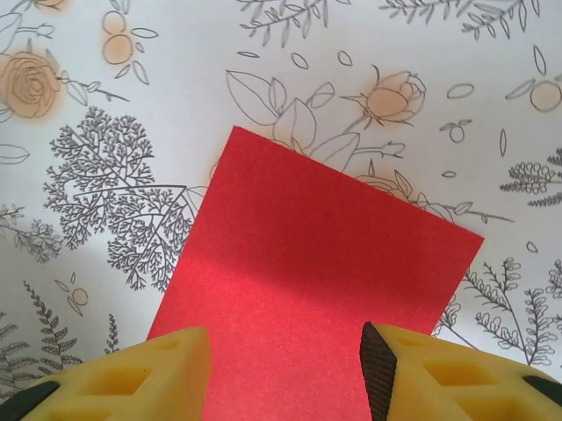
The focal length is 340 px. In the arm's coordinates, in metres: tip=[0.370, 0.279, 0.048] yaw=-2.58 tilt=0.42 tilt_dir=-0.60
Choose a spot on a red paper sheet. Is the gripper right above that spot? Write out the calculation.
Red paper sheet: pixel (301, 253)
Spot straight below the gripper: (303, 301)
Offset right in the image ≈ 0.000 m
Offset up in the image ≈ 0.018 m
Image right, in the arm's axes = (cos(yaw), sin(yaw)) = (cos(-2.58), sin(-2.58)) = (-0.846, -0.533)
Image up, in the arm's axes = (-sin(yaw), cos(yaw)) = (0.533, -0.846)
Move = offset right × image right + offset up × image up = 0.000 × (-0.846, -0.533) + 0.018 × (0.533, -0.846) = (0.010, -0.015) m
Target = tip + move = (0.370, 0.279) + (0.010, -0.015) = (0.380, 0.264) m
Distance to move = √(0.010² + (-0.015)²) = 0.018 m
Lined up (within 0.02 m)? 0.018 < 0.02, so yes
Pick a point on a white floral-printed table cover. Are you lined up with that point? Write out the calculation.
White floral-printed table cover: pixel (428, 100)
Spot straight below the gripper: (303, 301)
Offset right in the image ≈ 0.043 m
Offset up in the image ≈ 0.071 m
Image right, in the arm's axes = (cos(yaw), sin(yaw)) = (cos(-2.58), sin(-2.58)) = (-0.846, -0.533)
Image up, in the arm's axes = (-sin(yaw), cos(yaw)) = (0.533, -0.846)
Move = offset right × image right + offset up × image up = 0.043 × (-0.846, -0.533) + 0.071 × (0.533, -0.846) = (0.001, -0.083) m
Target = tip + move = (0.370, 0.279) + (0.001, -0.083) = (0.371, 0.196) m
Distance to move = √(0.001² + (-0.083)²) = 0.083 m
Lined up (within 0.02 m)? 0.083 ≥ 0.02, so no
